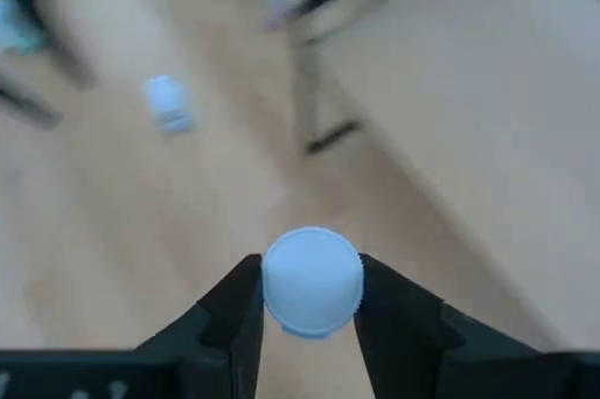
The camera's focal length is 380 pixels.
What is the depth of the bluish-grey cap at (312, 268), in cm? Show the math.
Actual span ~ 2.7 cm
Edge pixels: (312, 226), (312, 337)
Apparent span = 337 - 226 = 111 px
Distance = focal length * actual span / apparent span = 380 * 2.7 / 111 = 9.2 cm
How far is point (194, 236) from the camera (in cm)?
38.1
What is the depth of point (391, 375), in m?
0.073
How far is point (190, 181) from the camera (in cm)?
40.0
